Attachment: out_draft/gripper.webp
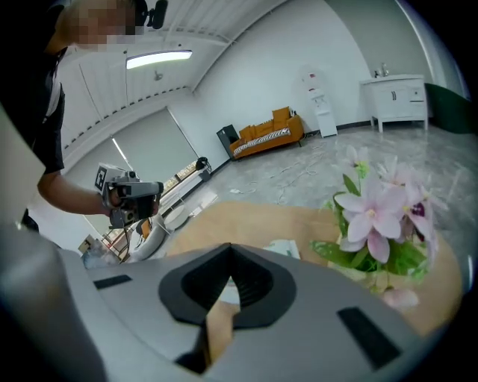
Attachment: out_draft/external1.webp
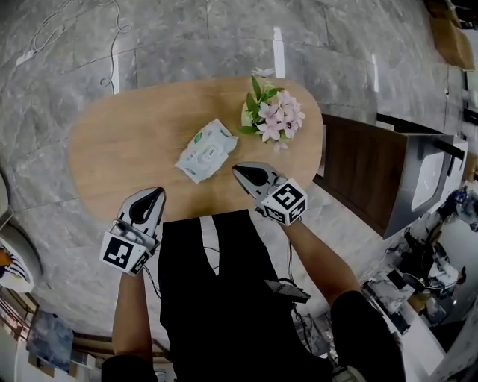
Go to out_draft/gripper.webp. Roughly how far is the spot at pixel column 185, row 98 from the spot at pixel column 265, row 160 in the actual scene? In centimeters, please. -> Approx. 328 centimeters.
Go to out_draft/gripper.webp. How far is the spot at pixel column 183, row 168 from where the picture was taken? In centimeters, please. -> Approx. 311 centimeters.
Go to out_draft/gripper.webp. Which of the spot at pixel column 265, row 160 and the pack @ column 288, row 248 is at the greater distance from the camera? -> The spot at pixel column 265, row 160.
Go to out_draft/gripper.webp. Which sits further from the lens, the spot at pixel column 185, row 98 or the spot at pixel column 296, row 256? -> The spot at pixel column 185, row 98.
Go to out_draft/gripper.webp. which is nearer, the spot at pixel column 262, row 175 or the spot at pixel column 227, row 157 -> The spot at pixel column 262, row 175.
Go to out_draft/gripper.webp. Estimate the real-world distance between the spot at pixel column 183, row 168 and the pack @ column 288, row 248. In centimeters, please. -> Approx. 341 centimeters.
